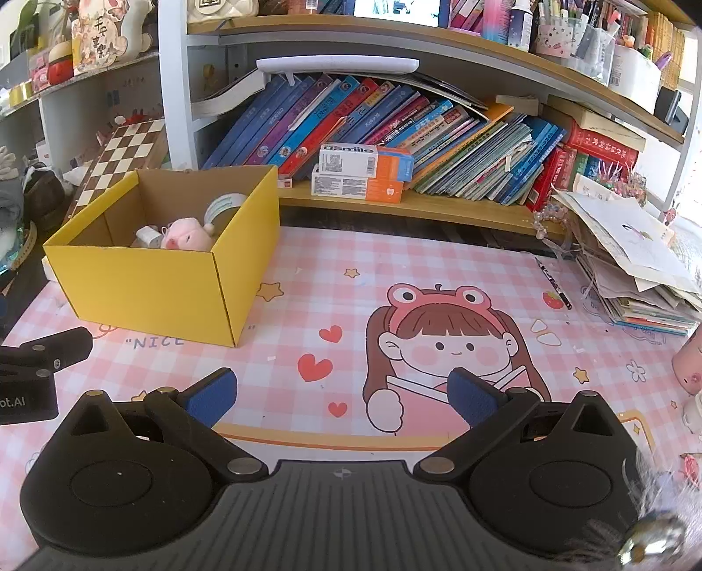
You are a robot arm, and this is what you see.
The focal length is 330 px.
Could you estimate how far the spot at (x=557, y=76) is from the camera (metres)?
0.356 metres or so.
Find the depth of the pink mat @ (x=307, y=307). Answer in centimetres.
That's 38.2 centimetres.
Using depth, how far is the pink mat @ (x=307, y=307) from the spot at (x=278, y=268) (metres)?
0.083 metres
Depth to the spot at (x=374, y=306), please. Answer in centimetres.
38.9 centimetres, roughly.
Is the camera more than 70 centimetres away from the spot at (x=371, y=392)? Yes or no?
no
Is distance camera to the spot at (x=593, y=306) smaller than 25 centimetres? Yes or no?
no
